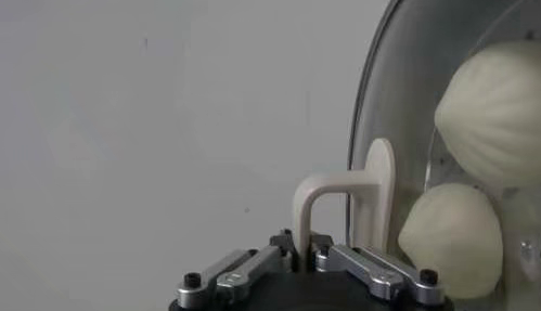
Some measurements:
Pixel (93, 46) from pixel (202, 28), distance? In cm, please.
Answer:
The vector from pixel (93, 46) to pixel (202, 28) has a length of 14.8cm.
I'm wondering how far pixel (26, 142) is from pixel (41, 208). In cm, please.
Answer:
The straight-line distance between pixel (41, 208) and pixel (26, 142) is 9.4cm.
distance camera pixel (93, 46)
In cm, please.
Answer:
The z-distance from the camera to pixel (93, 46) is 47.9cm.
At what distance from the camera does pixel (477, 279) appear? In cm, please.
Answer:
Pixel (477, 279) appears at a camera distance of 25.0cm.
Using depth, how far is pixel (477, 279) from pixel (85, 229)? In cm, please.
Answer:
The vector from pixel (477, 279) to pixel (85, 229) has a length of 48.0cm.
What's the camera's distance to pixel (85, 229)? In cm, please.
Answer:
The estimated depth of pixel (85, 229) from the camera is 50.2cm.
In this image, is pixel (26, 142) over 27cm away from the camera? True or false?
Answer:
true
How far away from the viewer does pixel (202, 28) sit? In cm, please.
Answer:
From the viewpoint of this photo, pixel (202, 28) is 47.0cm away.
